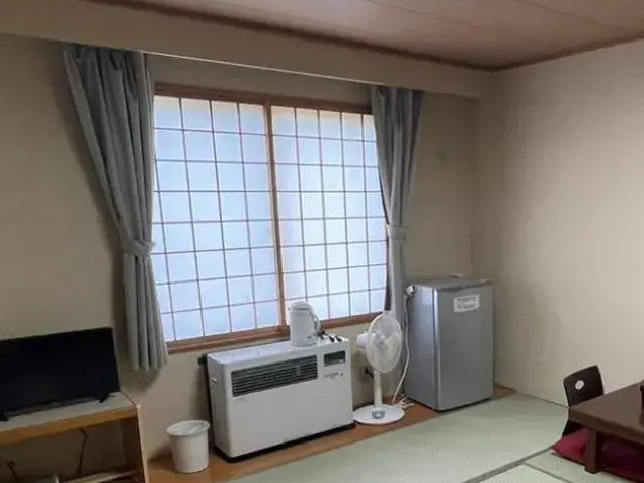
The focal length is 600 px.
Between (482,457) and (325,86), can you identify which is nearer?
(482,457)

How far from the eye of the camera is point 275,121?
4.29 meters

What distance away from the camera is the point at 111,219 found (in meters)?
3.73

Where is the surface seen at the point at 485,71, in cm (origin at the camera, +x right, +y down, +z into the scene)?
(131, -130, 474)

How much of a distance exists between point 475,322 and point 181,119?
7.80 feet

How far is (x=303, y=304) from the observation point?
13.3 feet

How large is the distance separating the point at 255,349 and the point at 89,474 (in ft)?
3.73

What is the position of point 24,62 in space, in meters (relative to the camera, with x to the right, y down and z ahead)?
(-1.39, -0.84, 3.59)

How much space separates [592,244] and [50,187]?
128 inches

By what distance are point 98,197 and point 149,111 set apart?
55 cm

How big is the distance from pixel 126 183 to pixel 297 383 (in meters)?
1.49

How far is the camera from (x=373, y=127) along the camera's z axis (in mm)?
4624

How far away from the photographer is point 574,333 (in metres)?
4.07

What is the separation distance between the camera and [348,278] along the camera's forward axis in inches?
182

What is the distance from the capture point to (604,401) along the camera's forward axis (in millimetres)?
3103

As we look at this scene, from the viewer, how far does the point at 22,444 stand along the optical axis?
11.6 feet

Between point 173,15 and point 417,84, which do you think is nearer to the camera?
point 173,15

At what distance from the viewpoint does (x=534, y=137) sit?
14.4ft

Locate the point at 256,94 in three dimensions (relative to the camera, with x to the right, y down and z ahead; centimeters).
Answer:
(-34, -89, 419)

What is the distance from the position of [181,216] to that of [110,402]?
1.18 m

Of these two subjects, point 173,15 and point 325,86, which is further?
point 325,86
